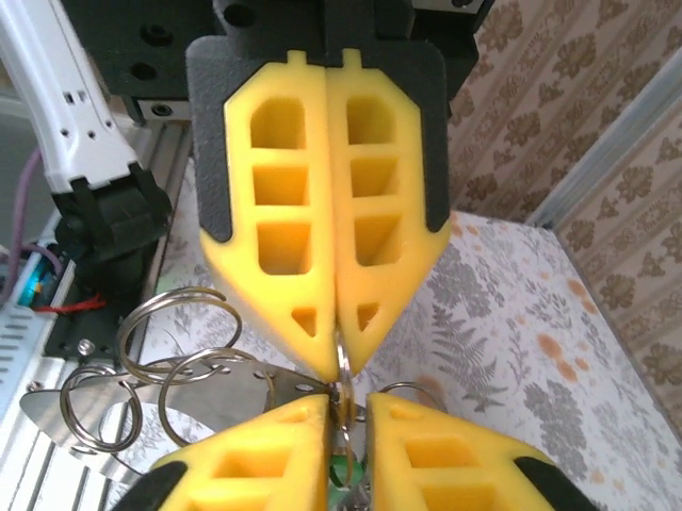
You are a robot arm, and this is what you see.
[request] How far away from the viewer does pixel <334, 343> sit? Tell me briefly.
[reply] About 0.082 m from the camera.
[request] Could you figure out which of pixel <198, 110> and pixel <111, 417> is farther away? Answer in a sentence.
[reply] Pixel <111, 417> is deeper.
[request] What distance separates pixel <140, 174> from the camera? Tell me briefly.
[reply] Roughly 0.364 m.
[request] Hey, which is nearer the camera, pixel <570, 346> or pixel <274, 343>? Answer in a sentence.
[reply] It's pixel <274, 343>.
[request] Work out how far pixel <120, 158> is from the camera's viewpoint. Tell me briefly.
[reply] Estimated at 0.353 m.
